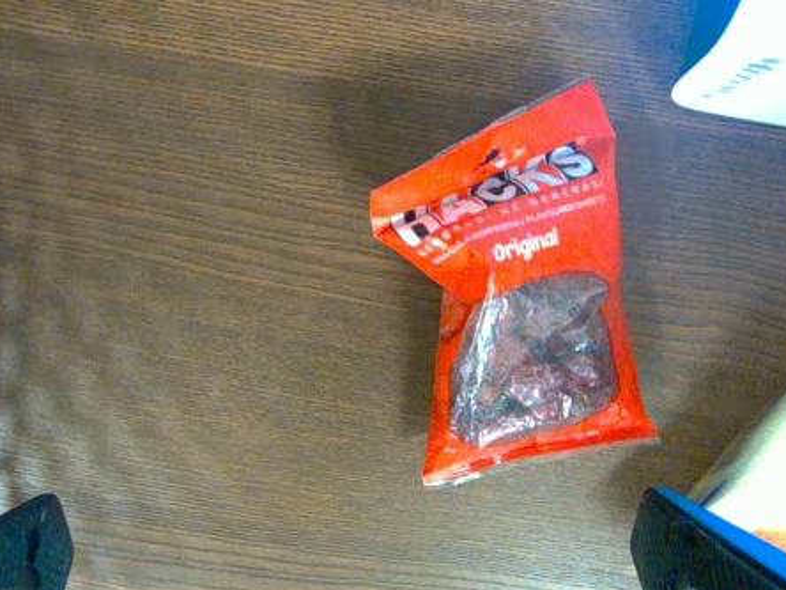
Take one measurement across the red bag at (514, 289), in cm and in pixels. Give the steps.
Physical span: about 14.3 cm
Edge pixels: (483, 132), (548, 455)
Span in pixels = sqrt((548 - 483)^2 + (455 - 132)^2) = 329 px
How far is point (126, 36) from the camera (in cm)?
27.6
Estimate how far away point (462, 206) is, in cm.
22.8
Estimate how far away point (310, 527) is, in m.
0.300
